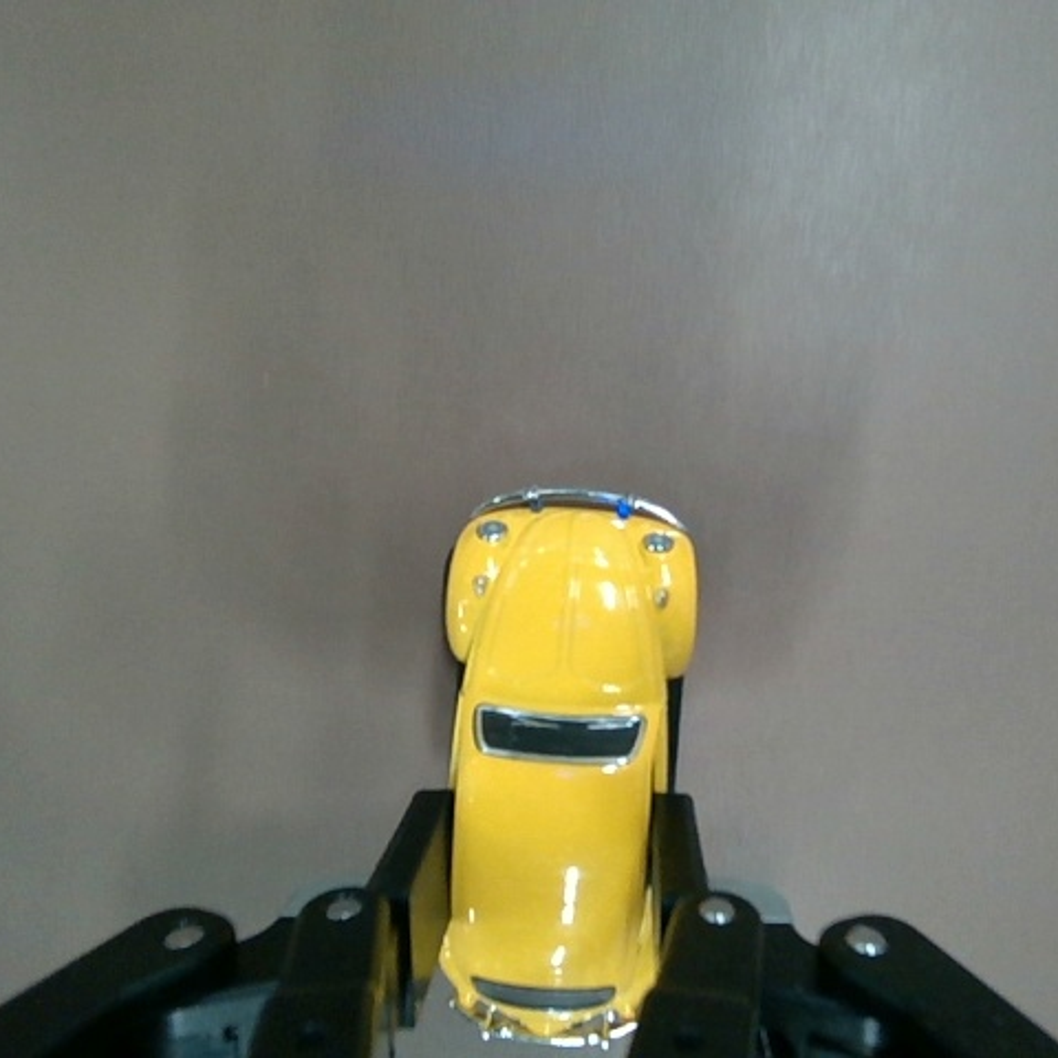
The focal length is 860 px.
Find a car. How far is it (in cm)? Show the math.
Position in the image: (571, 583)
Endpoints: (450, 765), (673, 768)
Span in pixels = sqrt((673 - 450)^2 + (768 - 765)^2) = 223 px
True span: about 3.8 cm
Depth = focal length * true span / span in pixels = 860 * 3.8 / 223 = 14.7 cm
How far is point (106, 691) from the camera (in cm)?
17.5
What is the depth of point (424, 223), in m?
0.165
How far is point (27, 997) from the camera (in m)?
0.098
